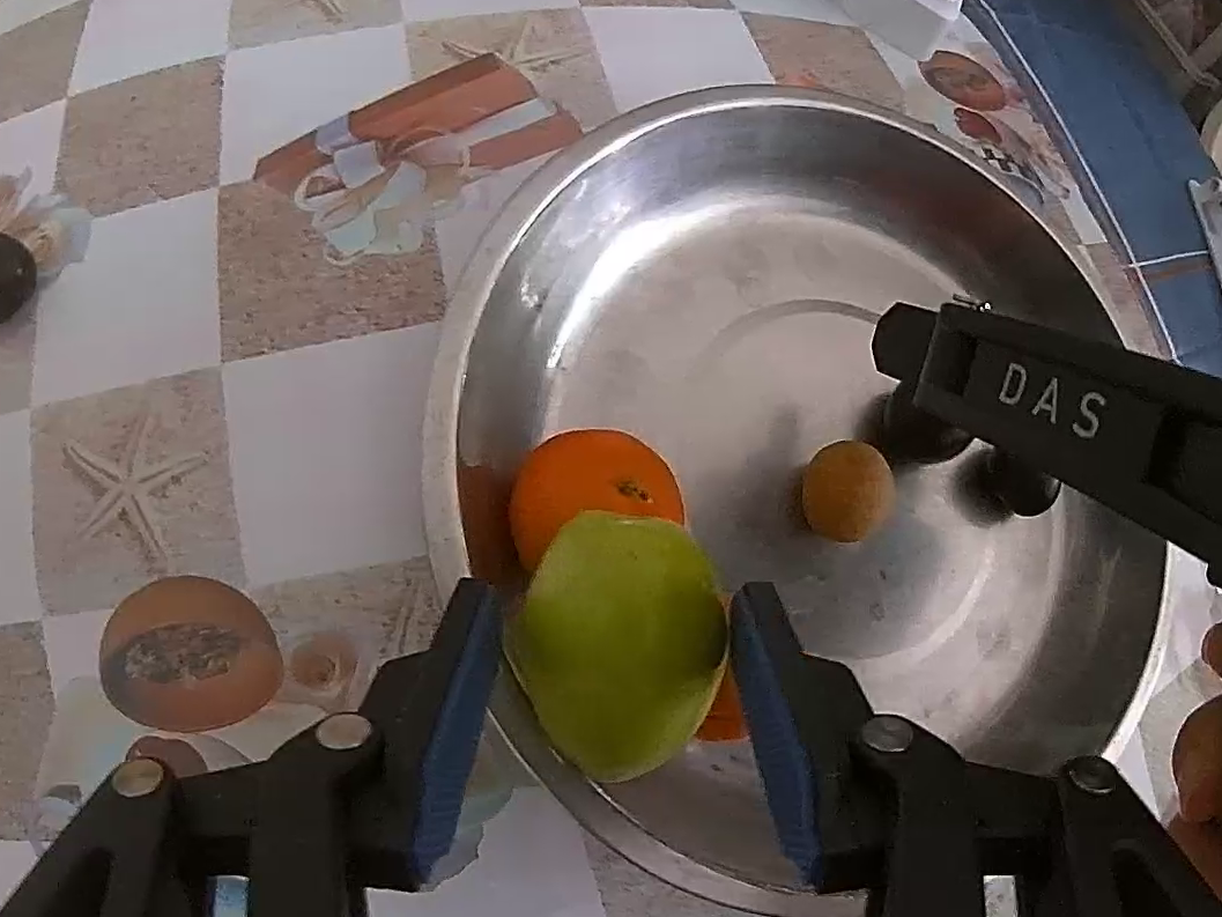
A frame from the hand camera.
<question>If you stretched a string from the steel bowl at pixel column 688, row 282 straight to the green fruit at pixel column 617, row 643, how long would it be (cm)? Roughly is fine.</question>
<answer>Approximately 13 cm</answer>
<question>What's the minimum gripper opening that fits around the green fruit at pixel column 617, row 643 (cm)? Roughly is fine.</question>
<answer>Approximately 4 cm</answer>
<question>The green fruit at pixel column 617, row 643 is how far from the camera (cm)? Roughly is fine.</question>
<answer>Approximately 10 cm</answer>
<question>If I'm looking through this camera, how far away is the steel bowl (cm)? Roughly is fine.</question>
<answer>Approximately 21 cm</answer>
